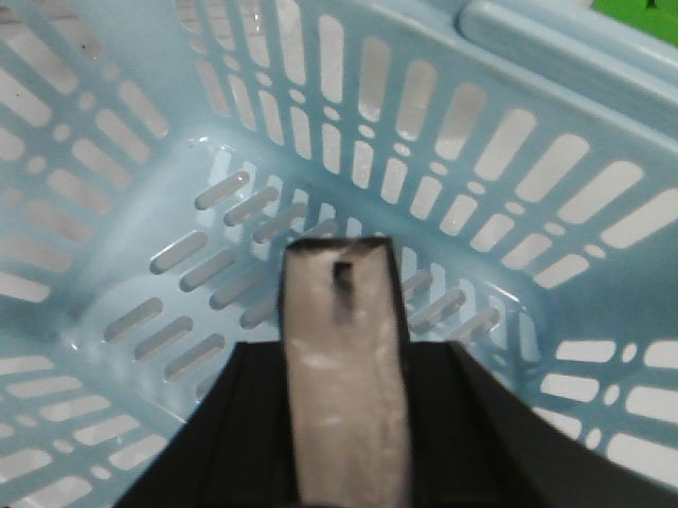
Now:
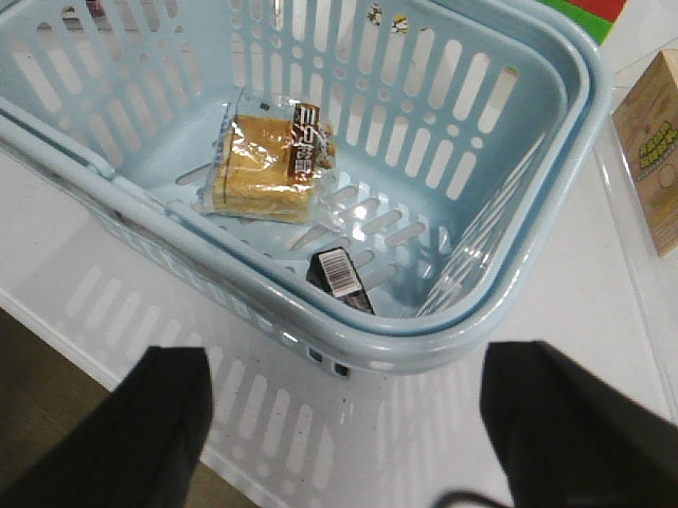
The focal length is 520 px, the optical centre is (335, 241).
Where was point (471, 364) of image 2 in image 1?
out of view
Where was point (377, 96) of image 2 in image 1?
[428, 167]
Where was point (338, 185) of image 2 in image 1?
hidden
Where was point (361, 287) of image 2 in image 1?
hidden
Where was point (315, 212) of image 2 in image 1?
hidden
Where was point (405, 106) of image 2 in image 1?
[474, 186]
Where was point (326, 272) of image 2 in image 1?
hidden
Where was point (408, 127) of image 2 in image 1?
[477, 208]
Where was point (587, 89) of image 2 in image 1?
out of view
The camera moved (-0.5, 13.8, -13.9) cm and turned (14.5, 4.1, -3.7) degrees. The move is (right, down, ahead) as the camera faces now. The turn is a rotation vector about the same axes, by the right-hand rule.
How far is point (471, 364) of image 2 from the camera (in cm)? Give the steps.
In image 1: out of view, so can't triangulate
Depth by eye: about 38.8 cm
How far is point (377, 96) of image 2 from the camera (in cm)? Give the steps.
In image 1: (428, 167)
Lens distortion: small
Without the rotation = (428, 167) rotated by (-14.5, -4.1, 3.7) degrees = (390, 304)
Disparity in y = 304 - 96 = 208 px
Pixels from centre = 304 - 241 = 63 px
Depth = (focal length * move down - pixels from centre * move ahead) / disparity = (520 * 13.8 - 63 * (-13.9)) / 208 = (7176 - (-875.7)) / 208 = 8051.7 / 208 = 38.7 cm
